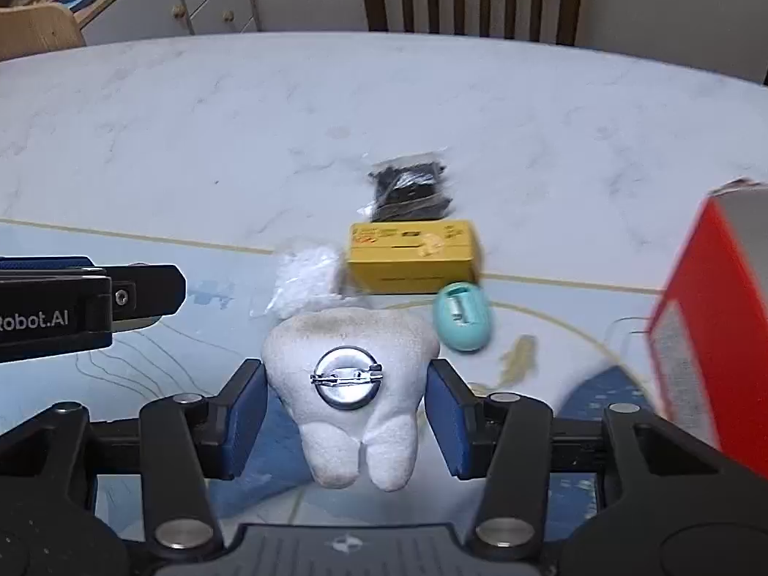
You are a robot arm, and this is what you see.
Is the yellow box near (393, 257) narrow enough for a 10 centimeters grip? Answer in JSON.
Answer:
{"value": true}
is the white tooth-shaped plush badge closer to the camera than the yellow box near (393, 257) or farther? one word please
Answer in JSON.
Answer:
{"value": "closer"}
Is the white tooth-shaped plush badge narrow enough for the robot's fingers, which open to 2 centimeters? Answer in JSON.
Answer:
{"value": false}
